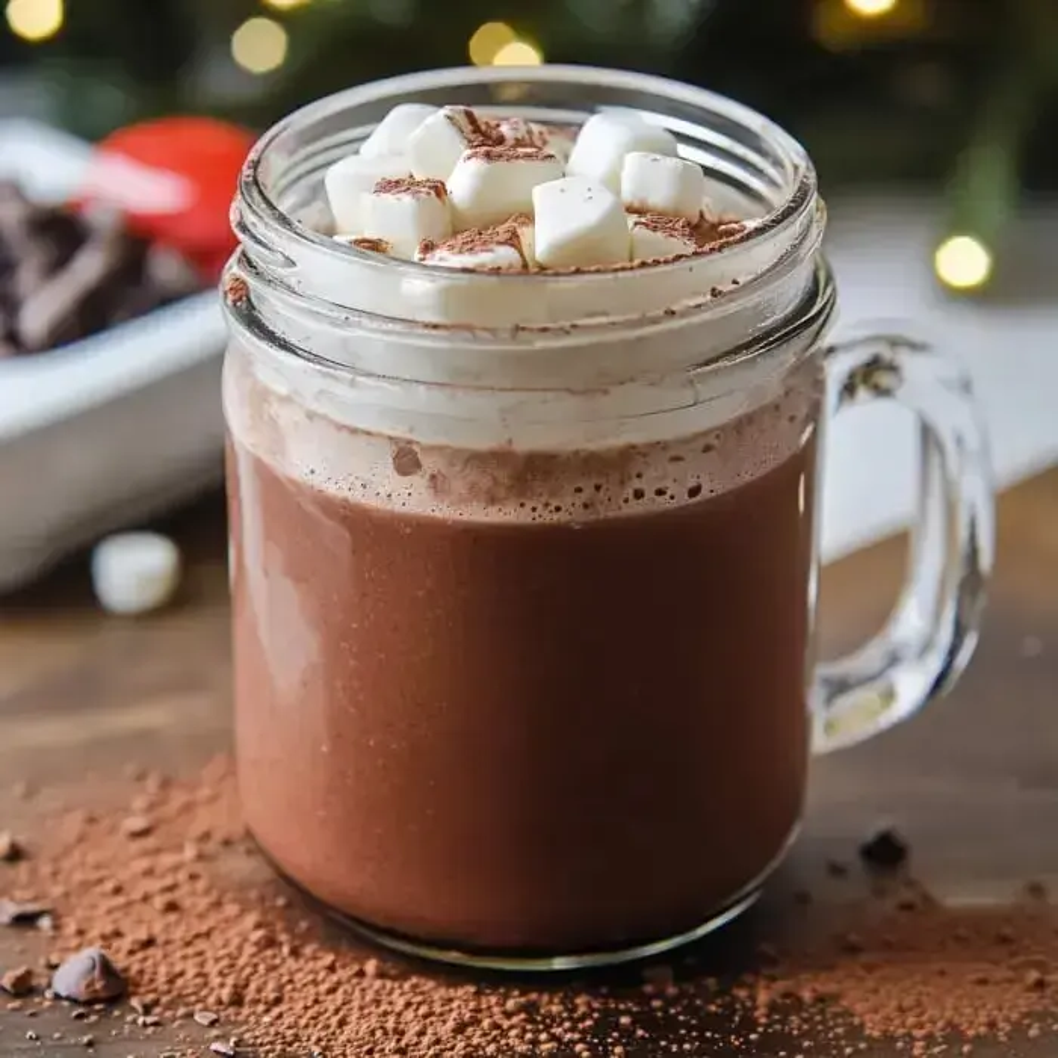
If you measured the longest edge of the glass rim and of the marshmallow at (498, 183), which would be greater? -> It's the glass rim.
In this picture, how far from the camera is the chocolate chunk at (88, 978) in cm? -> Its depth is about 39.5 centimeters.
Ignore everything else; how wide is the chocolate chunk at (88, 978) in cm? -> It measures about 1.0 centimeters.
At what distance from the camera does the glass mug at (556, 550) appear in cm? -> Close to 36.8 centimeters.
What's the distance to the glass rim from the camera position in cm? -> The depth is 42.3 centimeters.
